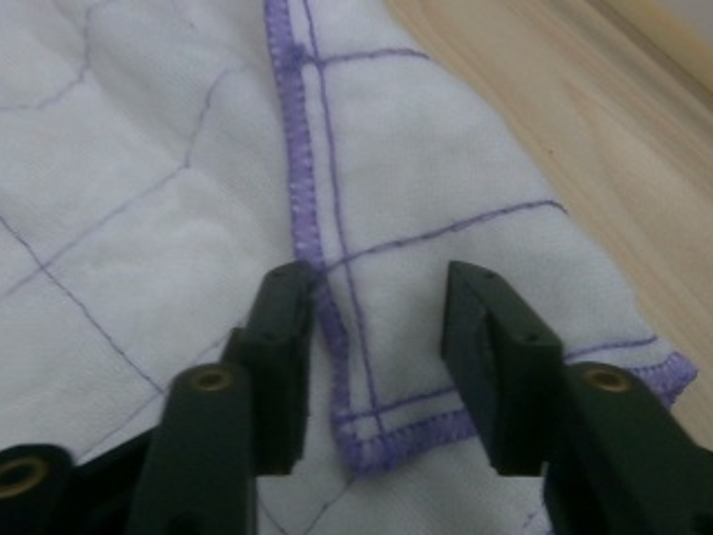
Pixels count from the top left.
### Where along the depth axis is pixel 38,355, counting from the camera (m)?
approximately 0.092 m

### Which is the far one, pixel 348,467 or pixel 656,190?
pixel 656,190

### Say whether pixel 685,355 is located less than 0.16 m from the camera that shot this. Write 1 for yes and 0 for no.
1

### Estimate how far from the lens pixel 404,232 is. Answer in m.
approximately 0.105 m

